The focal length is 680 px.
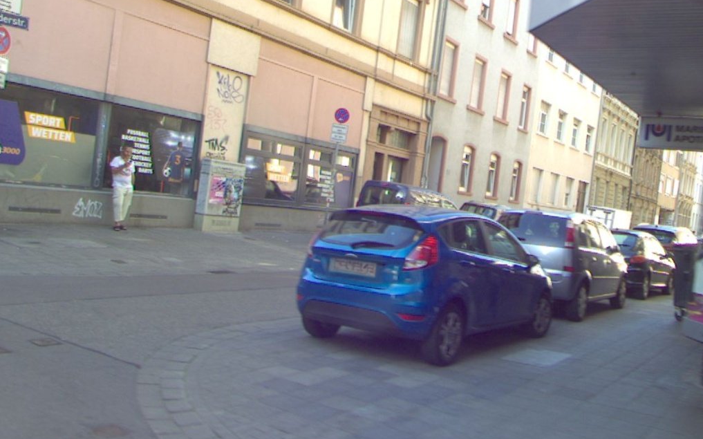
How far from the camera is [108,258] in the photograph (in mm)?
11410

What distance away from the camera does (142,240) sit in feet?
45.2

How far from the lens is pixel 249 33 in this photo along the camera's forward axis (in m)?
17.1

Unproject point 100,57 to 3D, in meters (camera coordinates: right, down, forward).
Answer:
(-5.00, -3.15, 14.16)

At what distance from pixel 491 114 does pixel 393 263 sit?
78.8 feet

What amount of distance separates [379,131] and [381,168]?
4.05 feet

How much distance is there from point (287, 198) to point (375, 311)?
13.8m

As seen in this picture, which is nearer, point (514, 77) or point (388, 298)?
point (388, 298)

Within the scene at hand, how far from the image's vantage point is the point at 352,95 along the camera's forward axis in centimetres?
2093

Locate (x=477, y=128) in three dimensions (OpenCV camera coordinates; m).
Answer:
(5.31, -3.68, 28.10)

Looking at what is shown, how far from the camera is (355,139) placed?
21308mm

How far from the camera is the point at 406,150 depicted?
967 inches

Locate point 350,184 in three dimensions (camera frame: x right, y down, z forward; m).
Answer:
(0.00, -1.04, 21.43)

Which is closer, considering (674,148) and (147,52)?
(674,148)

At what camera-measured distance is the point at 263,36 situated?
57.6 ft

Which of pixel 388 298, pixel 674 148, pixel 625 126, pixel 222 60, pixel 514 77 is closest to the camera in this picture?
pixel 388 298

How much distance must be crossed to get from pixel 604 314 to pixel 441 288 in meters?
6.22

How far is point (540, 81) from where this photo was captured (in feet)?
108

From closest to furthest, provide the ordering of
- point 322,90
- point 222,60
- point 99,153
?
point 99,153 → point 222,60 → point 322,90

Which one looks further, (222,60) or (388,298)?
(222,60)

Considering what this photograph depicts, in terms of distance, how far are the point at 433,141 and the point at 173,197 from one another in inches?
512

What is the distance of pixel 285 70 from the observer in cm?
1845

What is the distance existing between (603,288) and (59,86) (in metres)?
10.7
